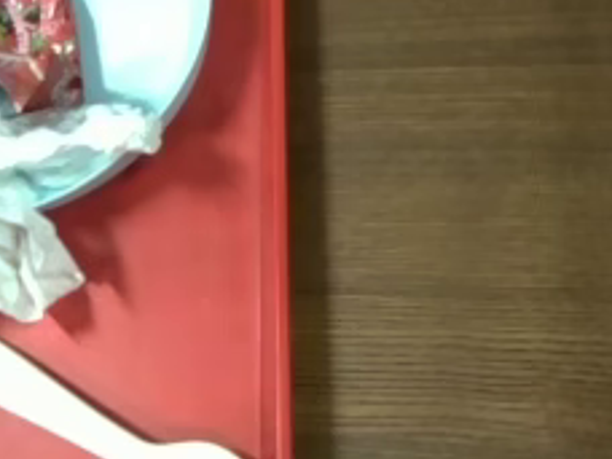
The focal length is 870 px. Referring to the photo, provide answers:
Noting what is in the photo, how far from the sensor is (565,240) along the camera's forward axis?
316 millimetres

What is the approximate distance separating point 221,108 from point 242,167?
0.03 m

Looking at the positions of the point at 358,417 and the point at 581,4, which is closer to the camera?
the point at 358,417

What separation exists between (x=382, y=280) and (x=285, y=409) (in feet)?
0.20

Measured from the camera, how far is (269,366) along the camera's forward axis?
0.32 meters

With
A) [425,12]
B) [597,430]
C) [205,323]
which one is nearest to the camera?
[597,430]

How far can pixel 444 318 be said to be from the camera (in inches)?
12.53

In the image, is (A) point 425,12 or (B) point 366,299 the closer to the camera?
(B) point 366,299

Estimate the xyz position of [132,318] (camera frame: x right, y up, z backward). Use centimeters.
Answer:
(-6.7, -3.4, -34.8)

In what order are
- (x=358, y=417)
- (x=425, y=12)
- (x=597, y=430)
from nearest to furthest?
1. (x=597, y=430)
2. (x=358, y=417)
3. (x=425, y=12)

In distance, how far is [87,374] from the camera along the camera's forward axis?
1.131 feet

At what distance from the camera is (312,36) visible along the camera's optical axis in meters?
0.38

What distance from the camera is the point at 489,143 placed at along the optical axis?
13.30 inches

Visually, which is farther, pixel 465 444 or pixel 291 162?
pixel 291 162

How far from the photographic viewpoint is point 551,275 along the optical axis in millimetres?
313

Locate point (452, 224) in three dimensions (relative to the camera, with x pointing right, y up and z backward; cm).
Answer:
(5.6, 0.2, -33.0)

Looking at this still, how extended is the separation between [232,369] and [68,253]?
82 millimetres

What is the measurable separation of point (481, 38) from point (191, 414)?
0.19m

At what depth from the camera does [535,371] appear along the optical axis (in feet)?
0.99

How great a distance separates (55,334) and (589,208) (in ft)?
0.70

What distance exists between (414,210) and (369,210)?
1.8 centimetres

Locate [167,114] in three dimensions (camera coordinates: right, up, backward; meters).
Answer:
(-0.057, 0.048, -0.364)

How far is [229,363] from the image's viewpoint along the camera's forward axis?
1.086 ft
